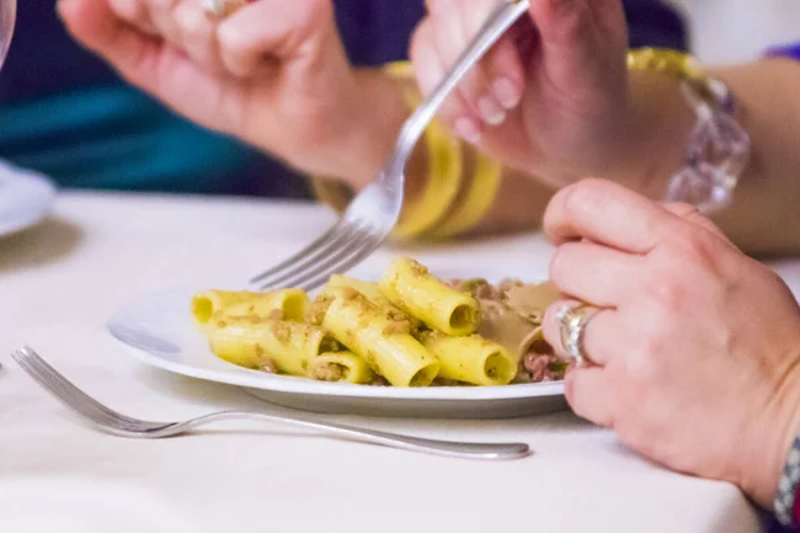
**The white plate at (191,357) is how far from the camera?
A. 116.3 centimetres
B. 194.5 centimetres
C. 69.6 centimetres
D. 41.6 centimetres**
C.

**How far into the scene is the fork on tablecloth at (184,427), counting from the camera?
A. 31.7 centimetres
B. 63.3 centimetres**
B.

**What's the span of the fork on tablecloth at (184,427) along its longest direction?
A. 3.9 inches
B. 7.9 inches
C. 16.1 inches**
B.

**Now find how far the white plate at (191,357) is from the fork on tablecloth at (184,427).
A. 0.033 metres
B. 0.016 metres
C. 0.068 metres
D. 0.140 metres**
C.

